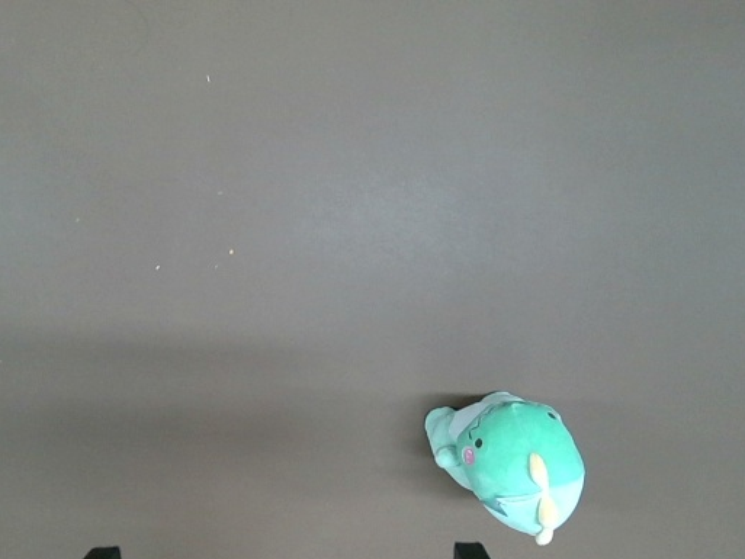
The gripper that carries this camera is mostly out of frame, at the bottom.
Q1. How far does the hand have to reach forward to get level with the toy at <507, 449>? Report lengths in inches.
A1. 11.5 inches

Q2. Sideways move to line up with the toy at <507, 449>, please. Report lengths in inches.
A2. right 6.4 inches

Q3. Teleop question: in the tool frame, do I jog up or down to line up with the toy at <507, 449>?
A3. down

